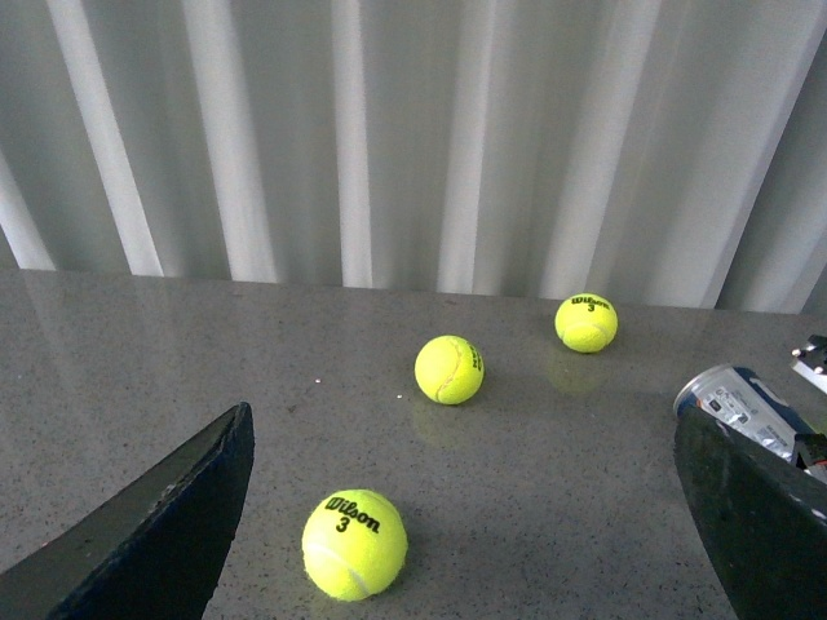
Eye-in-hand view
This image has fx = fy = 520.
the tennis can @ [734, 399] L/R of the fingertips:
right
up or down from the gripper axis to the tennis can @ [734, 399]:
down
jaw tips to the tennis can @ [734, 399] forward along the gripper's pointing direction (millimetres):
197
